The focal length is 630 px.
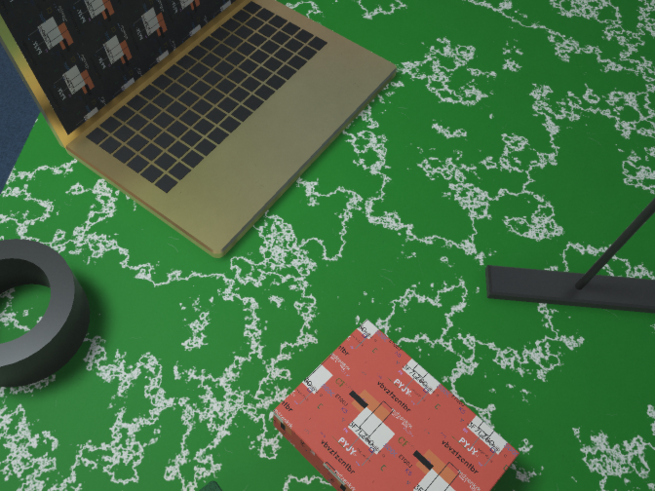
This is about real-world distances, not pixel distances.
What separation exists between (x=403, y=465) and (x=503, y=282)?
7.92 inches

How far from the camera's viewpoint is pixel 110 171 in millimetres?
604

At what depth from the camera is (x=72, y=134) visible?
0.617m

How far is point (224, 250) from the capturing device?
57.2 centimetres

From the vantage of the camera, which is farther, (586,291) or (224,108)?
(224,108)

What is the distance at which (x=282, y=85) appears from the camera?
675 millimetres

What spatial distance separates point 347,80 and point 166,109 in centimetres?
19.7

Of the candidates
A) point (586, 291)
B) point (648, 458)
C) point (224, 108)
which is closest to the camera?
point (648, 458)

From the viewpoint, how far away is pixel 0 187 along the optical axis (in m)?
1.476

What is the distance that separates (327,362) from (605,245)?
0.307m

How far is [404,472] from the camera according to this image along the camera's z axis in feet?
1.478

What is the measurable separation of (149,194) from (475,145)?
13.25 inches

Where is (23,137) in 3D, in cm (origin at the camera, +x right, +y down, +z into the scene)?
(-76.9, -27.3, 155.5)

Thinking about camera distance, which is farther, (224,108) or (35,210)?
(224,108)

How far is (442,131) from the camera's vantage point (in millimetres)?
673

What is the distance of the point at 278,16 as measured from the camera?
72.8 cm

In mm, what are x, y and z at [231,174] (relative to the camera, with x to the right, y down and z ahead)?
(-94, -69, 612)
